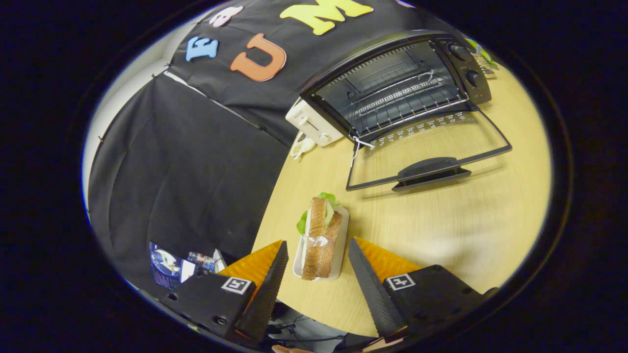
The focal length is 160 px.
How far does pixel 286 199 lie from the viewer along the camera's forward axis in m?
0.51

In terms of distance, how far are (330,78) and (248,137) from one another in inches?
32.49

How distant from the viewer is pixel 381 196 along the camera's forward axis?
0.26m

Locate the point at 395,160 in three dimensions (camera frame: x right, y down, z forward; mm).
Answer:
(143, -39, 266)

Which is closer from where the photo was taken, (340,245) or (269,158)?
(340,245)

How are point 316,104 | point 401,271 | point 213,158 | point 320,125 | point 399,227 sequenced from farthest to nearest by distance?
1. point 213,158
2. point 320,125
3. point 316,104
4. point 399,227
5. point 401,271

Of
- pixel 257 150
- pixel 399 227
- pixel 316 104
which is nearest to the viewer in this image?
pixel 399 227

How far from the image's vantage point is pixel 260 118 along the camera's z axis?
839mm

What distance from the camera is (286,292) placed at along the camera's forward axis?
25.1cm

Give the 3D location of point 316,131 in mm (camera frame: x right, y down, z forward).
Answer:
(-6, -147, 410)

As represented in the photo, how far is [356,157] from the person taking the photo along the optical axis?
0.36 metres

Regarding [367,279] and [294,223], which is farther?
[294,223]

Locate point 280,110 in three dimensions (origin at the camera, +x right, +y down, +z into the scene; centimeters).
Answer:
(-20.6, -43.1, 77.5)

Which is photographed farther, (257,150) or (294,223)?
(257,150)

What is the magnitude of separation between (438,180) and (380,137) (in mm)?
192

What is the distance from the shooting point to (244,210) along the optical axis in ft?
2.83

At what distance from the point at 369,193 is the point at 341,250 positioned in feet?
0.42

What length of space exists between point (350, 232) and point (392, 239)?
0.08 meters

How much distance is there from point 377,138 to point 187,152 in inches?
36.86

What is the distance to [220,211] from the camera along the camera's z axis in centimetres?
77.4

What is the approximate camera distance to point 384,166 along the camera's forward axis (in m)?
0.28

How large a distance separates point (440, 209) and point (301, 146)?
0.54 meters

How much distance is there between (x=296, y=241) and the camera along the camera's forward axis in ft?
1.12
